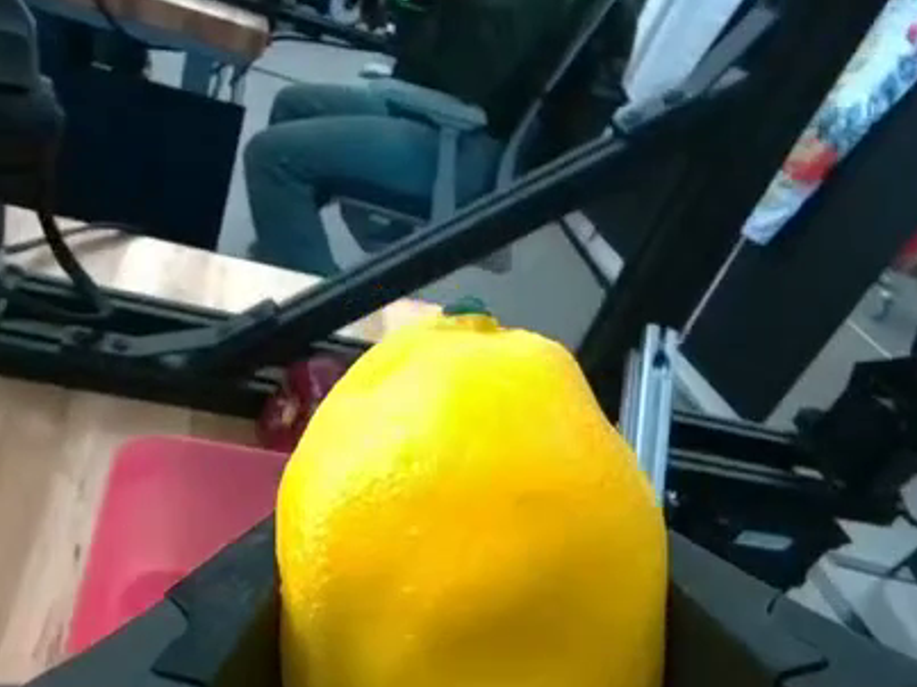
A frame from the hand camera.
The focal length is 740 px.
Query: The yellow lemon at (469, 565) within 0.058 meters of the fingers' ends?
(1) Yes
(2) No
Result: 1
